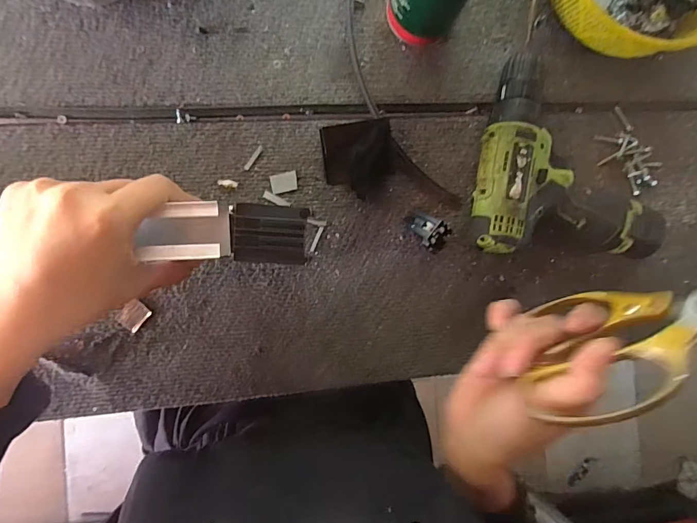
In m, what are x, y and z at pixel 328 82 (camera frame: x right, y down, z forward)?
(-0.019, -0.168, 0.378)

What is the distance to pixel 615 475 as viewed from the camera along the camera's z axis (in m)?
1.412

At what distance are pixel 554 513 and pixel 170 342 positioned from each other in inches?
53.81

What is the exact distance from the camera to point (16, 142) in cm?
33.7

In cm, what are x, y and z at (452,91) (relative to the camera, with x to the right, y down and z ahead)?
(10.3, -16.7, 39.8)

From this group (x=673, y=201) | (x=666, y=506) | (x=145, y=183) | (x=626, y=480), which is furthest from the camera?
(x=626, y=480)

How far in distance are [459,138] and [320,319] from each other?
22.5 centimetres

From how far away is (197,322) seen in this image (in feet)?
1.190

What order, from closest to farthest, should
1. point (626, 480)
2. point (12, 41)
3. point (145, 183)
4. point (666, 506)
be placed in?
point (145, 183)
point (12, 41)
point (666, 506)
point (626, 480)

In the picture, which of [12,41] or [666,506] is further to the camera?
[666,506]

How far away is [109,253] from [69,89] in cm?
21.1

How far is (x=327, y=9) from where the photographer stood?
380mm

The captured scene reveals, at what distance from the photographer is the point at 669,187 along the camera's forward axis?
43.9cm

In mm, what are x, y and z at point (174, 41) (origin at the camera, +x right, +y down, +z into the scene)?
(-153, -194, 357)

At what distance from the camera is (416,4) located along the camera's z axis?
0.336 meters

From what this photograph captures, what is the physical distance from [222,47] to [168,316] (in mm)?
246

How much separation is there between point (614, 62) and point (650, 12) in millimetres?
50

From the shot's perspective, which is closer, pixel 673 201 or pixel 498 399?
pixel 498 399

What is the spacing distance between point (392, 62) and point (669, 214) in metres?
0.342

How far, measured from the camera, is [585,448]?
4.737 feet

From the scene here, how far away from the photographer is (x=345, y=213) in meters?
0.384

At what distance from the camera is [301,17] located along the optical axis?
0.376m

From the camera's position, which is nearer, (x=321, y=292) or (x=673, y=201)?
(x=321, y=292)
